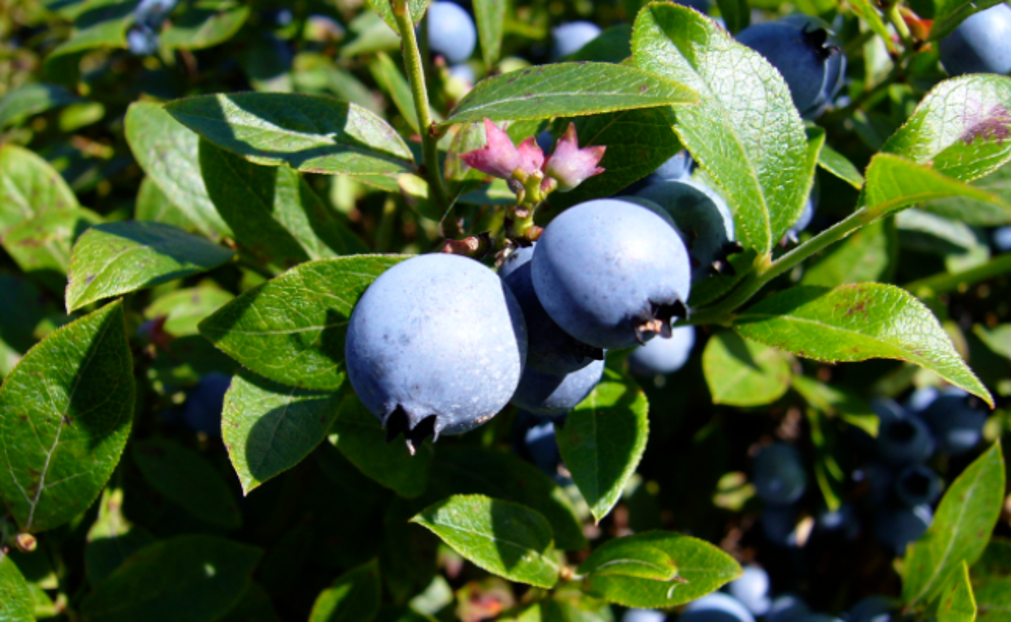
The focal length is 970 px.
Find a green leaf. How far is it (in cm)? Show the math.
Location: (859, 328)
Edges: (743, 312), (986, 390)
Size in pixels = √((986 - 743)² + (390 - 312)²) = 255 px
Actual size ≈ 1.6 cm
Depth = focal length × actual size / size in pixels = 970 × 1.6 / 255 = 6.1 cm
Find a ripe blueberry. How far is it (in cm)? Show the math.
Location: (435, 346)
Edges: (387, 434), (482, 265)
Size in pixels = √((482 - 387)² + (434 - 265)²) = 194 px
Actual size ≈ 1.0 cm
Depth = focal length × actual size / size in pixels = 970 × 1.0 / 194 = 5.0 cm
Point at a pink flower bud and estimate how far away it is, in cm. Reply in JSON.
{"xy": [572, 161], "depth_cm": 5.9}
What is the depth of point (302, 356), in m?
0.062
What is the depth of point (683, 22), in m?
0.060
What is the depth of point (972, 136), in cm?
6.0
